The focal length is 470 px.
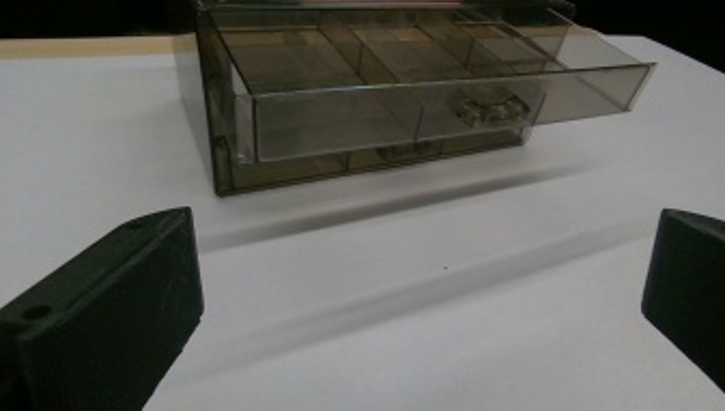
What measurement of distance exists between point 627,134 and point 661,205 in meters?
0.106

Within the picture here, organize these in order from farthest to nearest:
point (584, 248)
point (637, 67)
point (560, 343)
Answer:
1. point (584, 248)
2. point (637, 67)
3. point (560, 343)

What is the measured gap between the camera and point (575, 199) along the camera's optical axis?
0.312 metres

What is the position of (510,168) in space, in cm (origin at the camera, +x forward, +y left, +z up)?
(33.1, -10.7, 2.6)

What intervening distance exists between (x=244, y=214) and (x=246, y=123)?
0.285 feet

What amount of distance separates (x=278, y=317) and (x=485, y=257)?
0.117 meters

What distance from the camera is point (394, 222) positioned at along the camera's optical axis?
26.8 centimetres

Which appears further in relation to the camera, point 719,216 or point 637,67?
point 719,216

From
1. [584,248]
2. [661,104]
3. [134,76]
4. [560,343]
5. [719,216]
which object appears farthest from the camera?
[661,104]

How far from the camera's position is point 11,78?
344 millimetres

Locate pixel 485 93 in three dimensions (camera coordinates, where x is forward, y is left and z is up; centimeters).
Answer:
(21.1, -5.6, 5.1)

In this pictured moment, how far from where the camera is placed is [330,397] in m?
0.181

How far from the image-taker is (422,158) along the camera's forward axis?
1.056 feet

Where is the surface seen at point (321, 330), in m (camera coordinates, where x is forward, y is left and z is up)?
(0.206, 0.018, -0.055)

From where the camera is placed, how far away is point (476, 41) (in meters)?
0.292

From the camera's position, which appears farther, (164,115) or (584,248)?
(164,115)

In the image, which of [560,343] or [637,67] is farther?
[637,67]

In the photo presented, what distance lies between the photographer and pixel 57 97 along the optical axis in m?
0.333

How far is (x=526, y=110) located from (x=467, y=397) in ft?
0.453

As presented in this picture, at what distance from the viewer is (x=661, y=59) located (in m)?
0.600

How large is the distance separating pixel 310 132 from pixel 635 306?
7.59 inches

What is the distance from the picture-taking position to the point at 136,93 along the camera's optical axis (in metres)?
0.350

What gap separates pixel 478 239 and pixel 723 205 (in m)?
0.214
